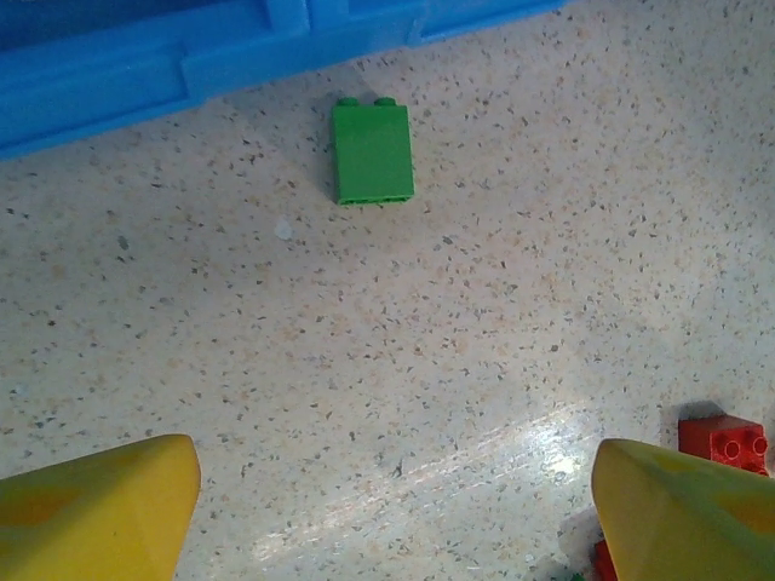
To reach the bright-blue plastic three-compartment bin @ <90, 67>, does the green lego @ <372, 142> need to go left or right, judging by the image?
Left
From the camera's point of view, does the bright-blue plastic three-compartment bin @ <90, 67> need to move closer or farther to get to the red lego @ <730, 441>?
Farther
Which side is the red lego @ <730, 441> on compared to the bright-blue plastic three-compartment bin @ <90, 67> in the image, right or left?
Right
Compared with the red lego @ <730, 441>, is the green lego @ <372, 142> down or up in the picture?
Up
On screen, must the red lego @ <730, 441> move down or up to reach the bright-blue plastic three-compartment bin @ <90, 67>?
Up
